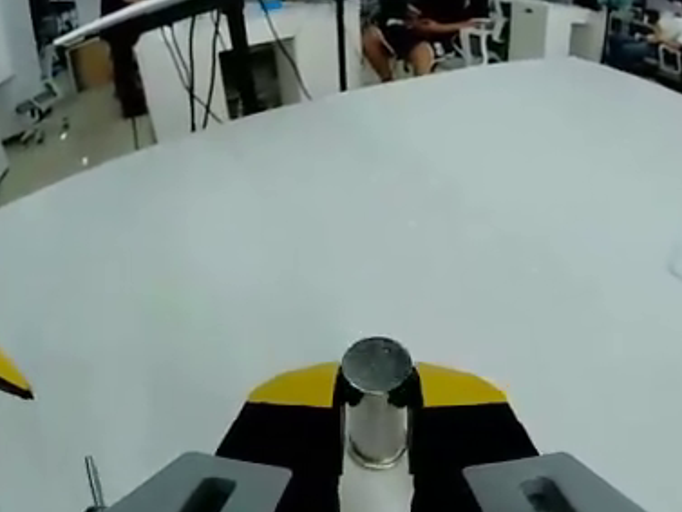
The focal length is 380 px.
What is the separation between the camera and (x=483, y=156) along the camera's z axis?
33.5 centimetres

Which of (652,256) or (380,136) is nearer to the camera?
(652,256)

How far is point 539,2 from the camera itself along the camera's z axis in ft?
7.57

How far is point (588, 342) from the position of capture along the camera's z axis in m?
0.17

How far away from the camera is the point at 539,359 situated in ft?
0.56

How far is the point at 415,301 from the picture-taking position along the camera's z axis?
0.21 m

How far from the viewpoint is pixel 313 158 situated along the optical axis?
35.3 cm

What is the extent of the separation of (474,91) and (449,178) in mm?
257

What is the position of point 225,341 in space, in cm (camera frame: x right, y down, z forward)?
(-6.2, 4.7, 20.0)

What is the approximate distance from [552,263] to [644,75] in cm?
390.4

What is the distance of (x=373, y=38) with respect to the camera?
1.84 metres

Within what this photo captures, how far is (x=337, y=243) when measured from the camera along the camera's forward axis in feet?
0.84

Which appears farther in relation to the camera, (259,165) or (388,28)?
(388,28)

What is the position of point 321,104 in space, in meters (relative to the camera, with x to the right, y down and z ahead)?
(-0.027, -0.195, 0.469)

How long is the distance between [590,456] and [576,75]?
70.2 centimetres

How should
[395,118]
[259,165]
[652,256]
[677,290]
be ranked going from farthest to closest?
[395,118] > [259,165] > [652,256] > [677,290]

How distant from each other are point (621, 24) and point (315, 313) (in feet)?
14.91
